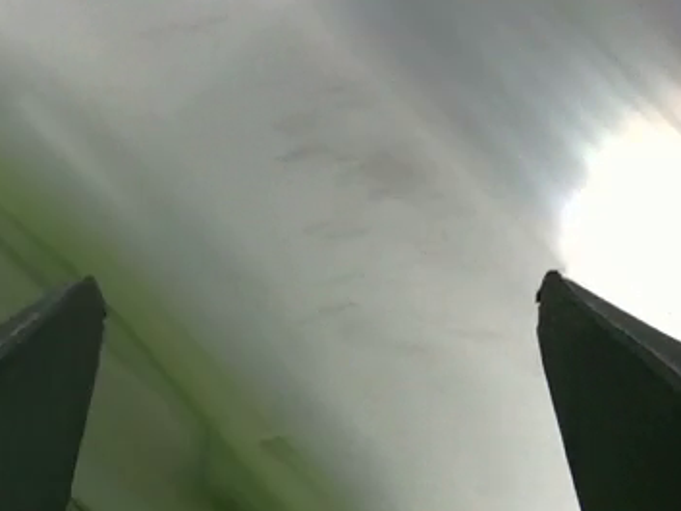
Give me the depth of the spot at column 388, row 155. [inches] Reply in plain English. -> The spot at column 388, row 155 appears at a camera distance of 10.1 inches.
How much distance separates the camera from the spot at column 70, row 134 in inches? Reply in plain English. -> The spot at column 70, row 134 appears at a camera distance of 10.7 inches.
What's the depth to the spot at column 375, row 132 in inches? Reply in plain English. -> The distance between the lens and the spot at column 375, row 132 is 10.0 inches.
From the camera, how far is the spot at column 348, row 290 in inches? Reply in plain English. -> The range from the camera to the spot at column 348, row 290 is 10.5 inches.
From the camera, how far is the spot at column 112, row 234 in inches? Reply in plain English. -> The spot at column 112, row 234 appears at a camera distance of 10.9 inches.
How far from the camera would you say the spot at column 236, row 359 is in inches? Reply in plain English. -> From the viewpoint of this photo, the spot at column 236, row 359 is 10.9 inches away.
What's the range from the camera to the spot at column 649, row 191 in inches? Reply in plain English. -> The distance from the camera to the spot at column 649, row 191 is 9.7 inches.
